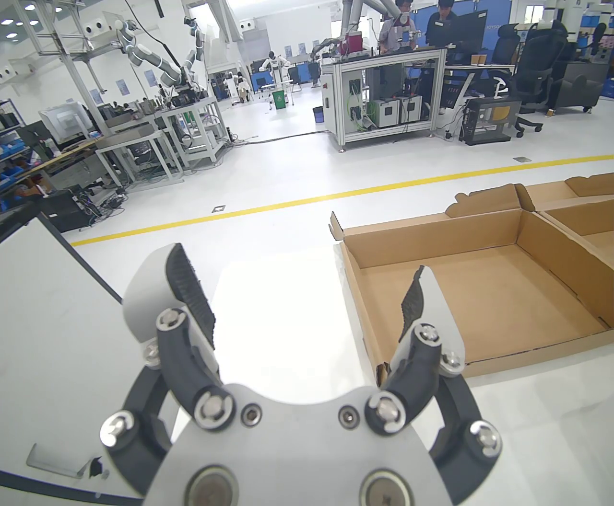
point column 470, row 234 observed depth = 39 cm
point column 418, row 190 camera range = 191 cm
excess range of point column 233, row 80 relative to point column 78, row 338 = 552 cm
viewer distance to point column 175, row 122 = 320 cm
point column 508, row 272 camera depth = 35 cm
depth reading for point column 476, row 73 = 229 cm
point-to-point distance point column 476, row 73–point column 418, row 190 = 175 cm
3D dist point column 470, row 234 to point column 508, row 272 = 8 cm
